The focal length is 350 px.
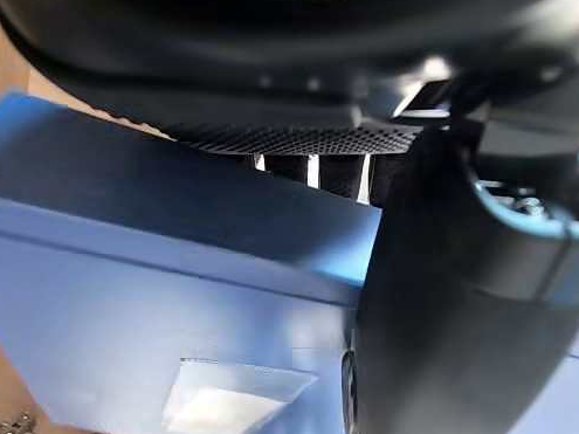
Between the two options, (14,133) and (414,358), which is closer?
(414,358)

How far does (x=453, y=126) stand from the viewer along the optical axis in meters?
0.056

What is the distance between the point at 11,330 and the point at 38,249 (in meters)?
0.047

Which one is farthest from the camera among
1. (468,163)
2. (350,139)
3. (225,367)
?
(225,367)

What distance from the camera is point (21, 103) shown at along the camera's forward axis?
0.302ft

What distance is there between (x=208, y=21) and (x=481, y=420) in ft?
0.263

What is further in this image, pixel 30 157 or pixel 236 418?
pixel 236 418

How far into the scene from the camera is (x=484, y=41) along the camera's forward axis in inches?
1.84

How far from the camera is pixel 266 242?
0.082 meters

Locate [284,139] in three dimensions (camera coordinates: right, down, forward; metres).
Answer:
(-0.001, -0.017, 0.080)

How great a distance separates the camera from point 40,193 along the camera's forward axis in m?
0.077

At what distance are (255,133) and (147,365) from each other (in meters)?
0.092

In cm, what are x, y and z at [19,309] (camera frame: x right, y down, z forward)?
(-7.7, 2.6, 10.1)

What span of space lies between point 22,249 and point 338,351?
85mm

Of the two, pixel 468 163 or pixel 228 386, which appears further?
pixel 228 386

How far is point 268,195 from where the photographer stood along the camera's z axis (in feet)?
0.295

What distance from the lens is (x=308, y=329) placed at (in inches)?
3.79

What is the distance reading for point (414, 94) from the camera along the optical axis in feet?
0.197

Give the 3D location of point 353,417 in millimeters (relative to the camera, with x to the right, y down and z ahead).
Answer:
(15, 48, 78)

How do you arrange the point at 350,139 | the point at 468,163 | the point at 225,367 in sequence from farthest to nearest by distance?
the point at 225,367 → the point at 350,139 → the point at 468,163

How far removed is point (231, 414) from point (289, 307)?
0.290 ft

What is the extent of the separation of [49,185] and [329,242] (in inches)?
2.48

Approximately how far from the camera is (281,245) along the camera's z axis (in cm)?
8.2
